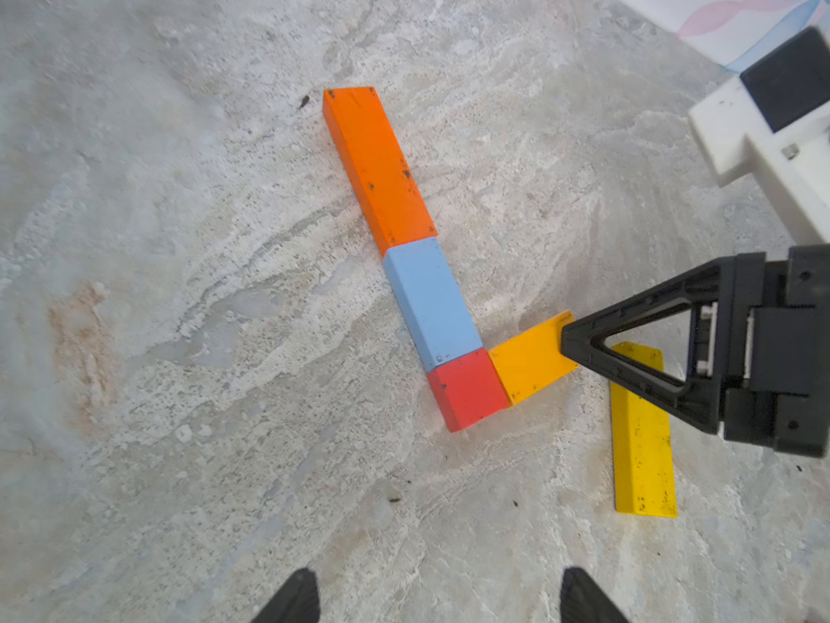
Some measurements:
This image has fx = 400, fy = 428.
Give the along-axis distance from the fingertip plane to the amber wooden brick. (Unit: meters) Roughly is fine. 0.12 metres.
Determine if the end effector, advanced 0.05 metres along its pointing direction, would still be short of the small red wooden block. Yes.
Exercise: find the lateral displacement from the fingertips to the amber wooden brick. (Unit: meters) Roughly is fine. 0.05 metres to the right.
